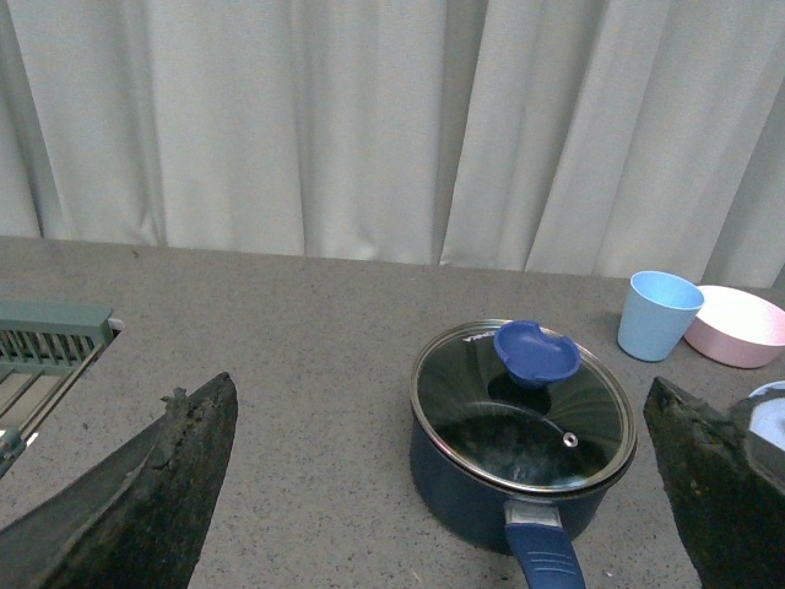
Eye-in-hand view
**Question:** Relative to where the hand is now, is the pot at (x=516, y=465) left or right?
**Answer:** Right.

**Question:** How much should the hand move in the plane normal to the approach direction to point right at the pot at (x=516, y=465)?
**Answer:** Right: 7 centimetres, then down: 18 centimetres.

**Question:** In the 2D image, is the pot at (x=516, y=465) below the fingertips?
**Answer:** Yes.

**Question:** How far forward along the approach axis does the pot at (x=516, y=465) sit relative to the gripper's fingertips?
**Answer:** 14 centimetres.

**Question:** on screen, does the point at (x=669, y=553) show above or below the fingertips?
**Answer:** Below.

